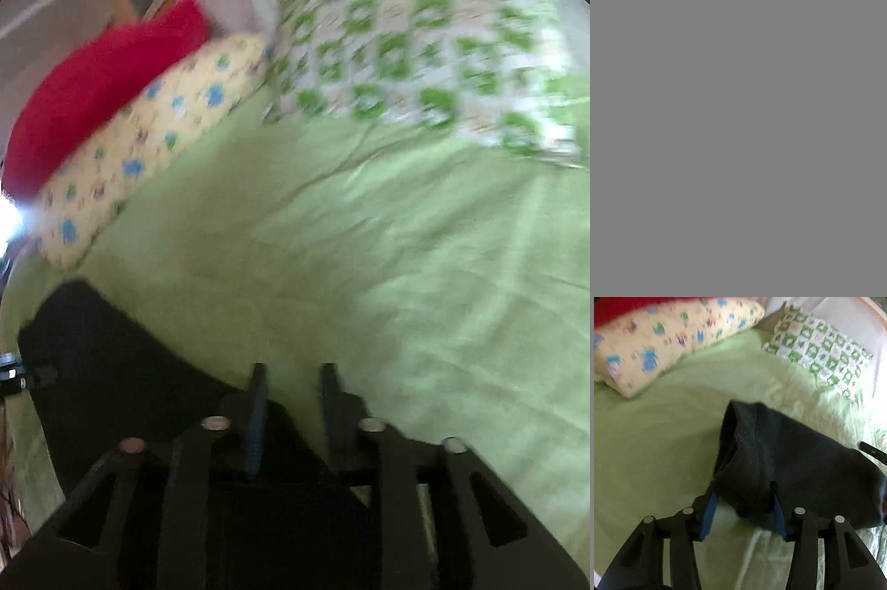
Checking the green bedsheet located at <644, 437> against the spot at <695, 400>, the one with less depth is the green bedsheet located at <644, 437>.
Checking the green-and-white checked pillow located at <820, 349> against the spot at <630, 411>, the one with less depth is the spot at <630, 411>.
Checking the spot at <787, 390> against the dark navy pants located at <791, 459>, the one with less depth is the dark navy pants located at <791, 459>.
